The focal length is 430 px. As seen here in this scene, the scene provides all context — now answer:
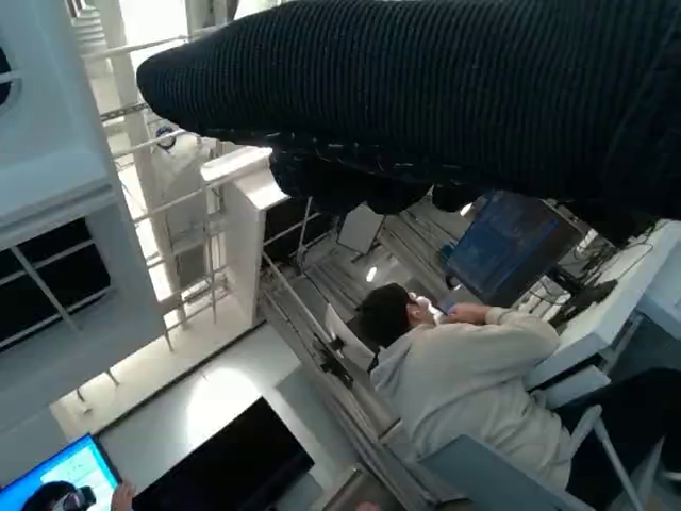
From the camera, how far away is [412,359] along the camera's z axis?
1177 millimetres

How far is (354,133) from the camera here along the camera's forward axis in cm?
7.2

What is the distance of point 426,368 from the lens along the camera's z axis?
1.15 meters

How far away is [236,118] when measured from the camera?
8.3cm

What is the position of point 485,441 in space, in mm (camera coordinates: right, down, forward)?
(365, 468, 1063)

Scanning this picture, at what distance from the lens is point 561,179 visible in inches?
2.42

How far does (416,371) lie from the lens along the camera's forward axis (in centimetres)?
116.2

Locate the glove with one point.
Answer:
[427, 96]

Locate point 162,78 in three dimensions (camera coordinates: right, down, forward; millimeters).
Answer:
(-36, -36, 88)

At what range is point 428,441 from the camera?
1.15m

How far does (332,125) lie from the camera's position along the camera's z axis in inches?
2.87

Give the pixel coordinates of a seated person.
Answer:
[468, 374]
